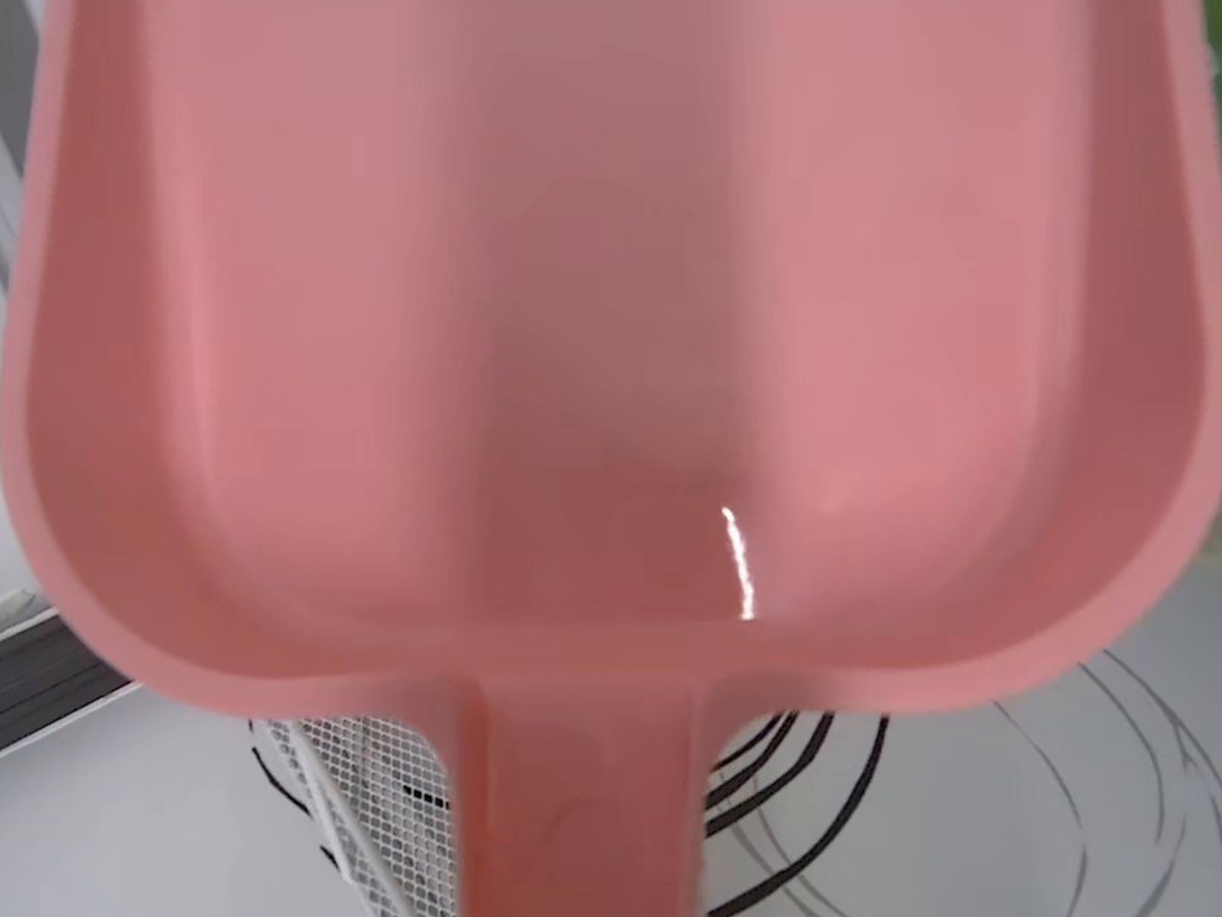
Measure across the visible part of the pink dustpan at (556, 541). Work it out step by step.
True size ≈ 12.3 cm
Edge pixels: (21, 541), (1200, 541)
Size in the image = 1200 − 21 = 1179 px
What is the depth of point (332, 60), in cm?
12.8
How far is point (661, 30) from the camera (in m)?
0.127
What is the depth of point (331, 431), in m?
0.128
